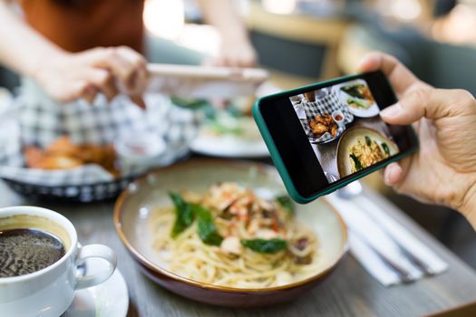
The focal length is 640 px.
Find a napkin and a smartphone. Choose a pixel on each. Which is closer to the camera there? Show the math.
Napkin: pixel (383, 241), depth ≈ 71.0 cm
Smartphone: pixel (331, 132), depth ≈ 56.8 cm
Comparison: 56.8 < 71.0
Answer: smartphone
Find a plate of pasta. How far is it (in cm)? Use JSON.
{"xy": [228, 234], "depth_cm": 66.8}
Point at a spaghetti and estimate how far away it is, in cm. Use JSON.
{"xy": [233, 239], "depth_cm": 65.5}
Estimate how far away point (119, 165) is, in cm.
79.1
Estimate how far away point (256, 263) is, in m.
0.651
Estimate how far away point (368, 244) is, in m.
0.704
